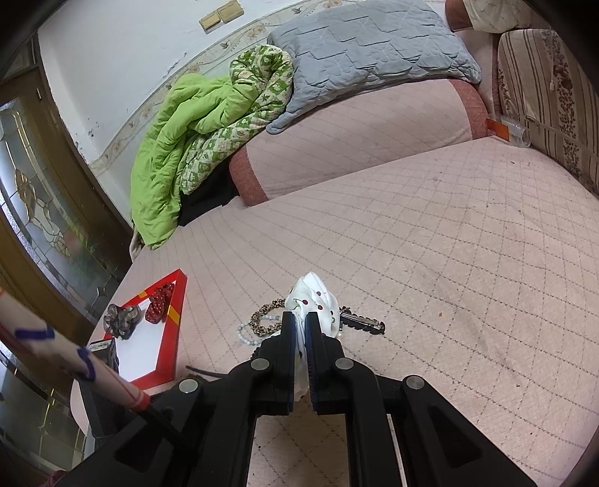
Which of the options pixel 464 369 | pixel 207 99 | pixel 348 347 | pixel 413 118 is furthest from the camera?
pixel 207 99

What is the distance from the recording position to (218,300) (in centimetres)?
37.1

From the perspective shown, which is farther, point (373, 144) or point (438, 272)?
point (373, 144)

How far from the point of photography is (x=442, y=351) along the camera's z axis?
17.0 centimetres

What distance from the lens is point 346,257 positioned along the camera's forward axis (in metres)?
0.321

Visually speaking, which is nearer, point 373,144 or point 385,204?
point 385,204

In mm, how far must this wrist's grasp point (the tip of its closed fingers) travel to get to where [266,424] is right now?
141

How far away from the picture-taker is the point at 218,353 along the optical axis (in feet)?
0.929

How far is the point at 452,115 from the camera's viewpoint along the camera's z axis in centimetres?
40.4

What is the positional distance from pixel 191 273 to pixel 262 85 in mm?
526

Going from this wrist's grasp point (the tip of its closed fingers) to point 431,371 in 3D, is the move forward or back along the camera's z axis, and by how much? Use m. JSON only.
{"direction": "forward", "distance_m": 0.033}

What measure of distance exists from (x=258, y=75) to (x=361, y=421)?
2.336 feet

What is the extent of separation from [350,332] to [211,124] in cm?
66.7

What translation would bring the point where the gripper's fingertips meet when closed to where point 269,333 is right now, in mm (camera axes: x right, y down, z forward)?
(-34, 56, 146)

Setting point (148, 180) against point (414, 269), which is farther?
point (148, 180)

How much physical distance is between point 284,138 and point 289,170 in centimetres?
8.9

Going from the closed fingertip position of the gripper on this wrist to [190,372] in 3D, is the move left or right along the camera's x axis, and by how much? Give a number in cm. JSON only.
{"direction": "left", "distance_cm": 15.0}

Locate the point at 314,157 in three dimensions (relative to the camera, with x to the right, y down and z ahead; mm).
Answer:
(49, -261, 553)

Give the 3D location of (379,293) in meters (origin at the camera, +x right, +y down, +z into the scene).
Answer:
(0.097, 0.040, 0.254)

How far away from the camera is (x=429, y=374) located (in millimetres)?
161

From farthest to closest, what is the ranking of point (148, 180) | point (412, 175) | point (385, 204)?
point (148, 180), point (412, 175), point (385, 204)

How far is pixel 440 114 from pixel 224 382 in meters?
0.665

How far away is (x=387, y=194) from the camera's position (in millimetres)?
391

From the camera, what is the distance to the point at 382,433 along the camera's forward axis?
0.041 metres

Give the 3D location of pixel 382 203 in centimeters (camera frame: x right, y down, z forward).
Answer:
(15.1, -9.6, 37.7)

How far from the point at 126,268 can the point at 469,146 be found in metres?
1.545

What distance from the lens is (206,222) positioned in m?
0.660
